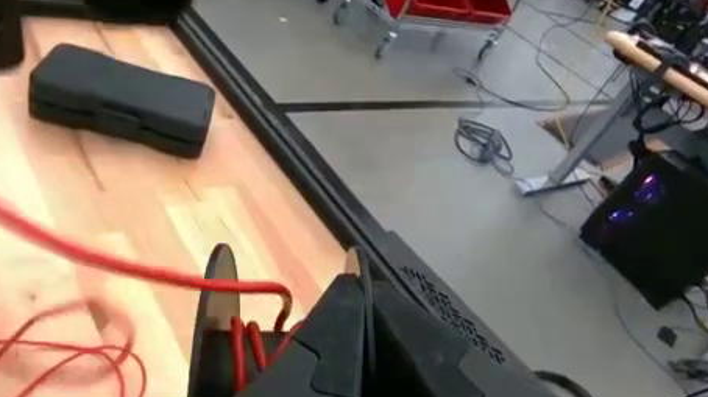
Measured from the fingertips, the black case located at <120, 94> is 0.42 metres away.
